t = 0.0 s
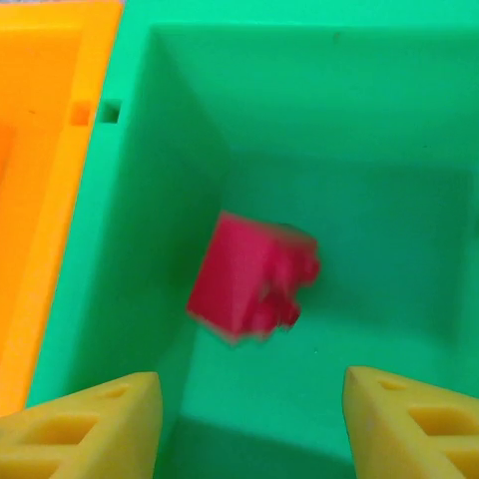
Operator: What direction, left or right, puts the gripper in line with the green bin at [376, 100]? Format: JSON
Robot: {"estimate": "right"}
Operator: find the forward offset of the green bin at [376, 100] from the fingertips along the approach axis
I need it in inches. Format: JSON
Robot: {"estimate_in": 1.9}
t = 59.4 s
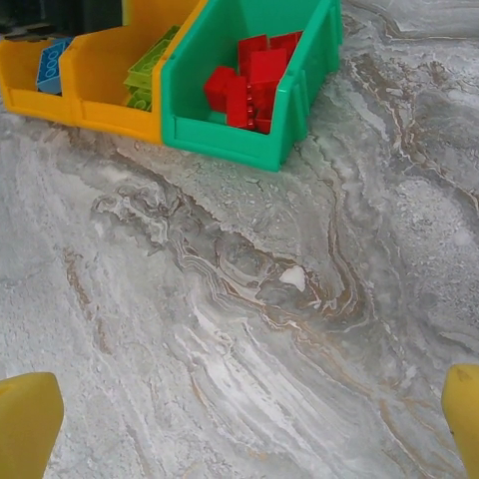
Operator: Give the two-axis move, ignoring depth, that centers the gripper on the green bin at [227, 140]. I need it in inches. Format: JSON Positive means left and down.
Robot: {"left_in": 0.7, "down_in": -0.3}
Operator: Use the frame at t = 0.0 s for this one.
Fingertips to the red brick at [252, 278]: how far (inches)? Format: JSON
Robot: {"estimate_in": 1.5}
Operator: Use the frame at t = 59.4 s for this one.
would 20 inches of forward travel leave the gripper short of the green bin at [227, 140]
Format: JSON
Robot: {"estimate": false}
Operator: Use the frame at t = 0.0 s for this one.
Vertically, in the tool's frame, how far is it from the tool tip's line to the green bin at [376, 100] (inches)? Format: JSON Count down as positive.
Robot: {"down_in": -2.4}
